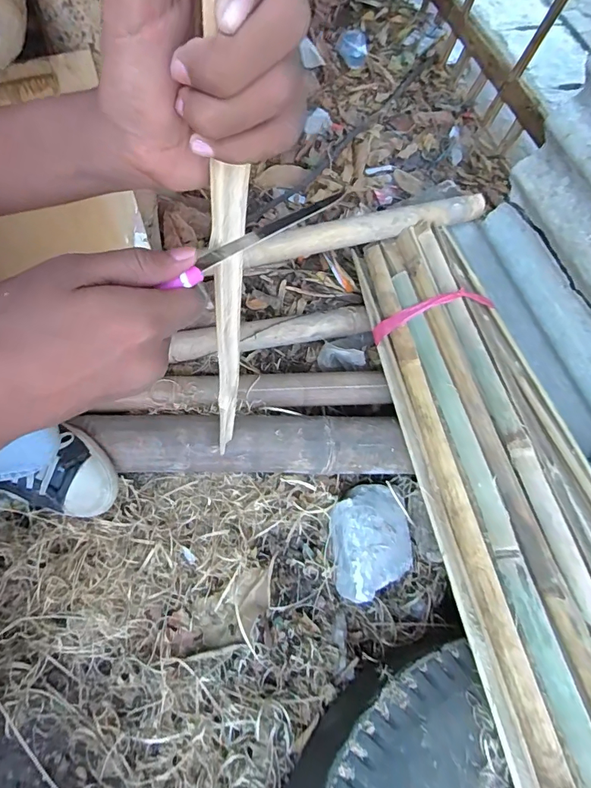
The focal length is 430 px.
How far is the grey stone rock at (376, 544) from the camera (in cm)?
59.9
